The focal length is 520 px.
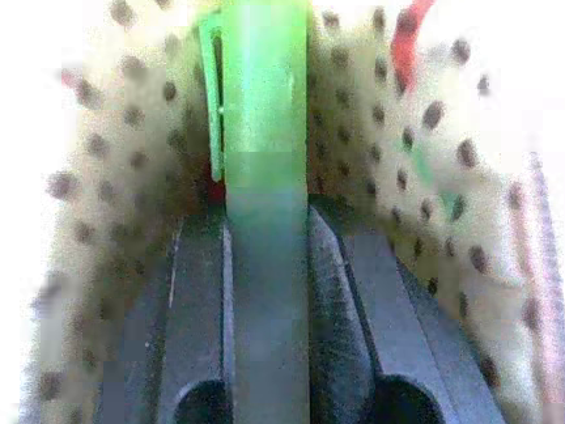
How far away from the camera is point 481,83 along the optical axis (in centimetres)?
6.7

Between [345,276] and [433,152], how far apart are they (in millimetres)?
23

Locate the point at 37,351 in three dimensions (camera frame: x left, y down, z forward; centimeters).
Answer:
(3.2, 1.8, 6.7)

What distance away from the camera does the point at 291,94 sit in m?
0.082

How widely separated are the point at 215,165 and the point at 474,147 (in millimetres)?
46

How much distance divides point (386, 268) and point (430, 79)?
28mm

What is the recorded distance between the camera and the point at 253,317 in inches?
3.25

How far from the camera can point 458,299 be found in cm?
7.5

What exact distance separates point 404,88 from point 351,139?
0.020 metres

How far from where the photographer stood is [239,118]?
0.082 meters

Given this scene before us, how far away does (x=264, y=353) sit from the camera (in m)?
0.083

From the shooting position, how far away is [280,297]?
0.276 ft

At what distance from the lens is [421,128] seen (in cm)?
7.9

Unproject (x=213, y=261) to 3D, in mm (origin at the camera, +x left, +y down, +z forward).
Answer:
(10, 7, 72)

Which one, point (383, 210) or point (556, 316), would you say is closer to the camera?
point (556, 316)

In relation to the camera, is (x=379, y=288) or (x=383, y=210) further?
(x=383, y=210)

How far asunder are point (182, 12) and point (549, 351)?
0.075 meters

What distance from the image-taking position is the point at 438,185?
0.255 feet

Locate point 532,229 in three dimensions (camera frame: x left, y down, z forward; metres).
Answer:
(-0.031, 0.002, 0.066)
